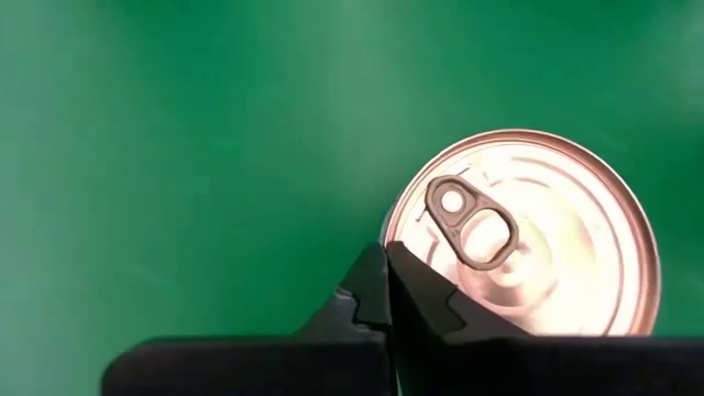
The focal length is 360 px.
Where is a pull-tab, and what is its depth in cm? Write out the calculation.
Location: (455, 199)
Edge pixels: (445, 176), (501, 262)
Apparent size = sqrt((501 - 445)^2 + (262 - 176)^2) = 103 px
Actual size: about 3.6 cm
Depth = focal length * actual size / apparent size = 360 * 3.6 / 103 = 12.6 cm
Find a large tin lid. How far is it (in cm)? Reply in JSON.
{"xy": [573, 285], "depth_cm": 12.7}
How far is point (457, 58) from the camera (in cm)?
15.6
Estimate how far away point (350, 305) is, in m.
0.066
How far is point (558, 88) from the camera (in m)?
0.156
